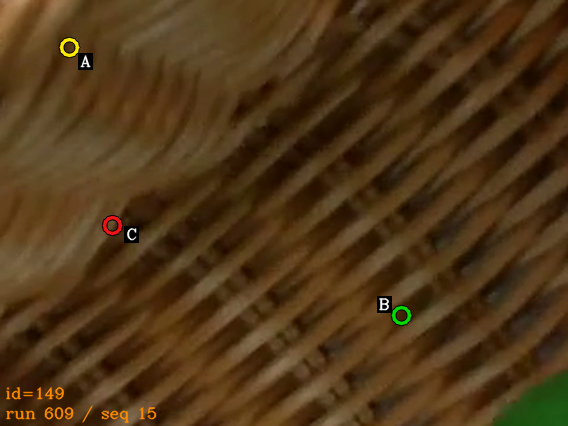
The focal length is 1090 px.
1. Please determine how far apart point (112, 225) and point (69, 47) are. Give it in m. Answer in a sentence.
The real-world distance between point (112, 225) and point (69, 47) is approximately 0.05 metres.
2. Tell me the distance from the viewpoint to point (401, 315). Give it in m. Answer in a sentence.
The depth of point (401, 315) is 0.16 metres.
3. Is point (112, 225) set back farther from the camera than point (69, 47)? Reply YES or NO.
YES.
